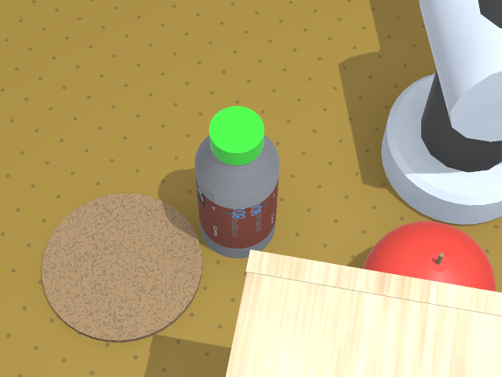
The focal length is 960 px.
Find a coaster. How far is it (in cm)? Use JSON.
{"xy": [121, 267], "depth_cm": 60.2}
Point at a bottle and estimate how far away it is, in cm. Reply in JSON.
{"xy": [237, 184], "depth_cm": 53.2}
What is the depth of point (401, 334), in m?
0.40
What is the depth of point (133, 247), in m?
0.61
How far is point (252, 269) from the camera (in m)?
0.41
